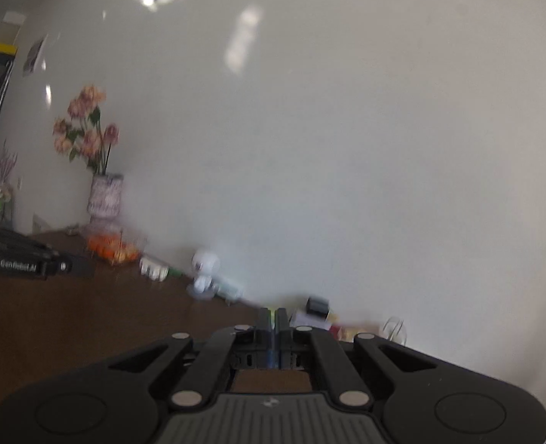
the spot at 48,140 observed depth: 124.9 cm.
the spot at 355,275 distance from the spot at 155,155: 76.5 cm.
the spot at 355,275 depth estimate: 72.6 cm.
